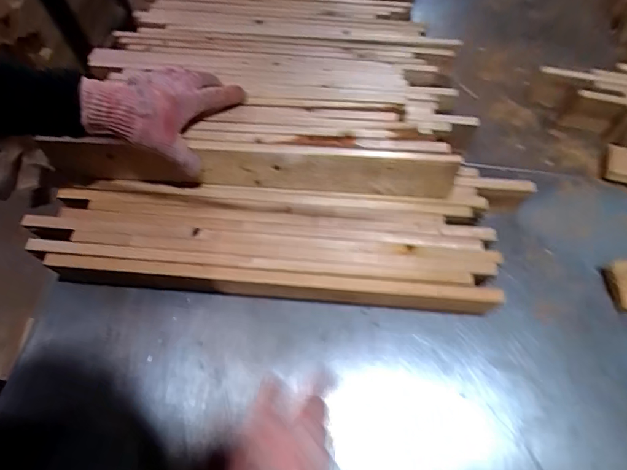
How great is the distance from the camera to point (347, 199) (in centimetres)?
48.9

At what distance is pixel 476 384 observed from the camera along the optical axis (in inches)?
17.22

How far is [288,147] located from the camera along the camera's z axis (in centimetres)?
45.5

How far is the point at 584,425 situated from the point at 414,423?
18.0 centimetres

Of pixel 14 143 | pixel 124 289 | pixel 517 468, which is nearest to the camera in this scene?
pixel 517 468

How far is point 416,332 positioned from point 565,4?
2.644 feet

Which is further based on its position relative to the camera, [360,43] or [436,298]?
[360,43]

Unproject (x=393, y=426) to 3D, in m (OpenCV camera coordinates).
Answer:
(0.087, 0.208, 0.422)

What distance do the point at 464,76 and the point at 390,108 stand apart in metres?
0.295

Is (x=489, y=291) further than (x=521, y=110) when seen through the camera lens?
No

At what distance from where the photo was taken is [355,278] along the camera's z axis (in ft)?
1.445

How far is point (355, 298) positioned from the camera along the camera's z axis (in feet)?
1.508

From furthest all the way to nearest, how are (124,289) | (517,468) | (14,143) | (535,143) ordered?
(14,143) > (535,143) > (124,289) > (517,468)

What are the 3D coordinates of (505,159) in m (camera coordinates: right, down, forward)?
(0.295, -0.117, 0.600)

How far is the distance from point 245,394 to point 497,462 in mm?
274

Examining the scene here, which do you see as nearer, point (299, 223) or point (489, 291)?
point (489, 291)

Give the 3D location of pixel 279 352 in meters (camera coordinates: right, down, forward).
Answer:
(-0.041, 0.139, 0.461)

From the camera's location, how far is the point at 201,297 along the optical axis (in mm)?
496

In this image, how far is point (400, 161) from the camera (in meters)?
0.451

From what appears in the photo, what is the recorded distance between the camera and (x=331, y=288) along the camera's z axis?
1.435 ft

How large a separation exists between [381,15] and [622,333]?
598 millimetres

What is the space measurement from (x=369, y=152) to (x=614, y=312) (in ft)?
1.167

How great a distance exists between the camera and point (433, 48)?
0.646m
